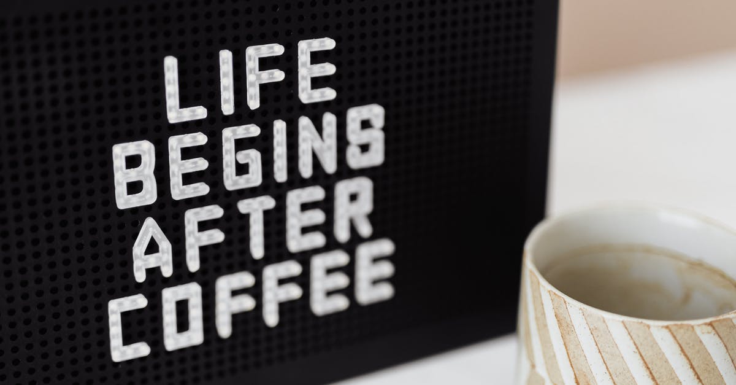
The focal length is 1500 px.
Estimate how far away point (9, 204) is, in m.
0.622
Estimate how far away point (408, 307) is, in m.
0.739
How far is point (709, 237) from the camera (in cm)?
67.6
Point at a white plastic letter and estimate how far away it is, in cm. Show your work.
Position in the image: (192, 312)
Edges: (181, 348), (184, 284)
Size in pixels = sqrt((184 - 181)^2 + (348 - 284)^2) = 64 px
Real size ≈ 2.9 cm
Distance from the camera = focal length * real size / size in pixels = 1500 * 2.9 / 64 = 68.0 cm
